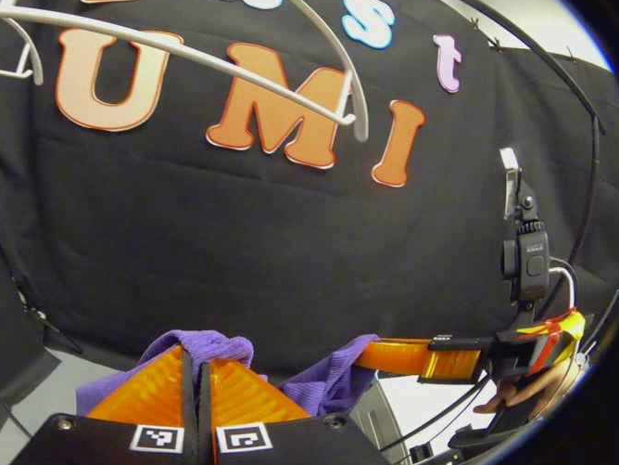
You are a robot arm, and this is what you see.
Tell me how far into the scene the purple garment at [204, 347] sits, measured from the camera.
a: 13 centimeters
b: 20 centimeters
a
From the camera, how far is pixel [305, 80]?
a: 64 centimeters
b: 358 centimeters
c: 202 centimeters
d: 113 centimeters
a
What's the camera's distance to pixel [138, 90]?
a: 29 centimeters
b: 54 centimeters
c: 16 centimeters
b
From the camera's point of view, is pixel [274, 9] more than 120 centimeters away?
a: Yes
b: No
b
Find the depth of pixel [391, 35].
a: 132 centimeters
b: 64 centimeters
c: 269 centimeters
d: 551 centimeters
b
